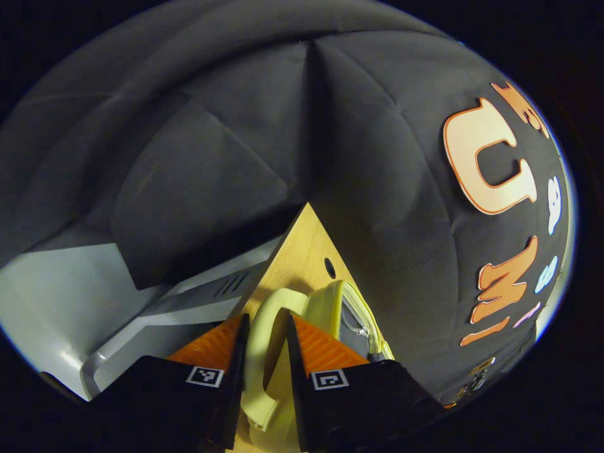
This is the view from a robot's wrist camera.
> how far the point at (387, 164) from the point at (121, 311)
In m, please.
1.000
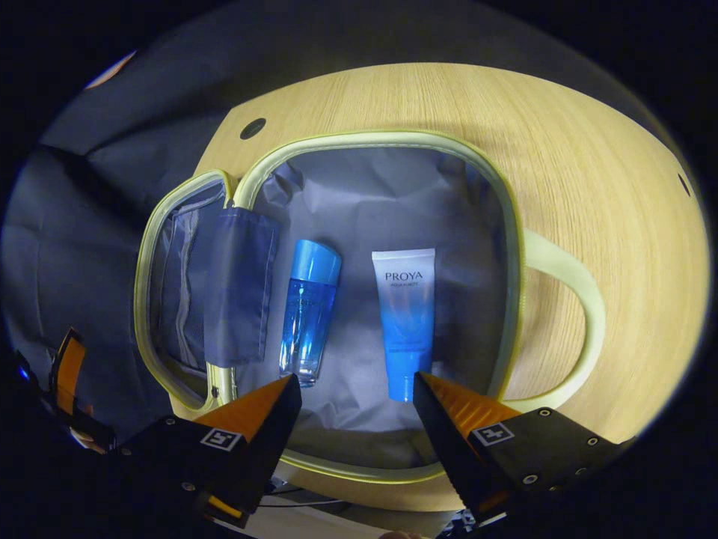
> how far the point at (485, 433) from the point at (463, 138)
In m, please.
0.286
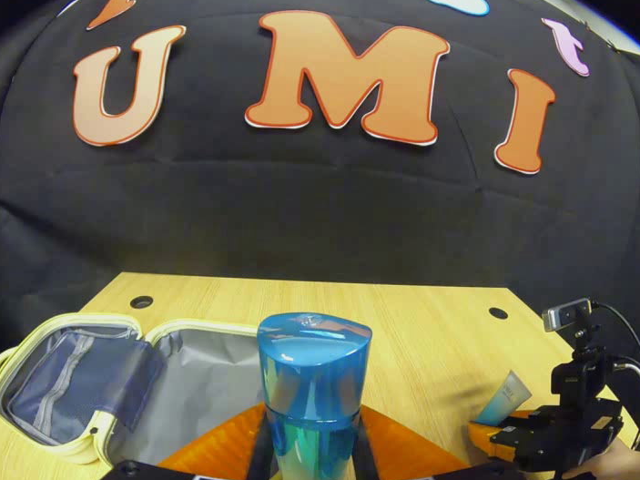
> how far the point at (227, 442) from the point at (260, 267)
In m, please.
0.605
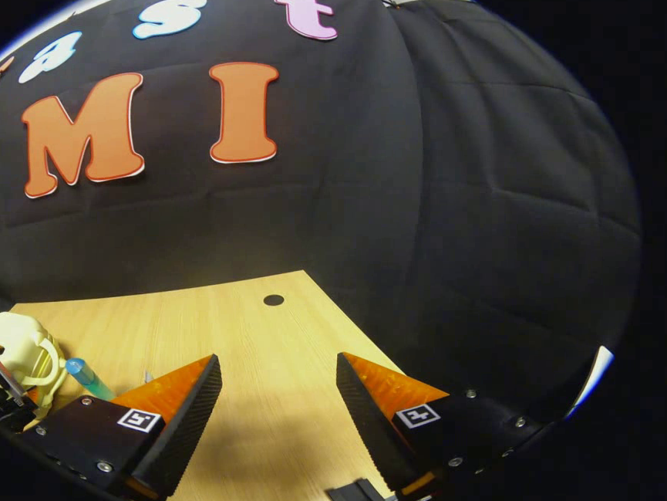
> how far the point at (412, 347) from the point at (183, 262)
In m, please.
0.811
